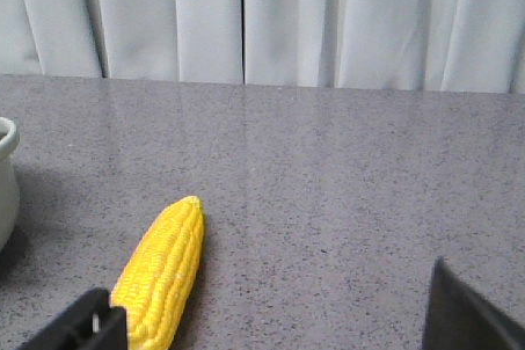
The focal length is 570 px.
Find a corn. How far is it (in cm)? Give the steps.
Position in the image: (153, 286)
Endpoints: (122, 272), (188, 295)
Apparent span = sqrt((188 - 122)^2 + (295 - 272)^2) = 70 px
Real span: about 4.6 cm
Distance from the camera = focal length * real span / apparent span = 570 * 4.6 / 70 = 37.5 cm
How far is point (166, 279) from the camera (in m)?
0.370
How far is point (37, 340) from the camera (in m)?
0.091
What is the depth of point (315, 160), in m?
0.605
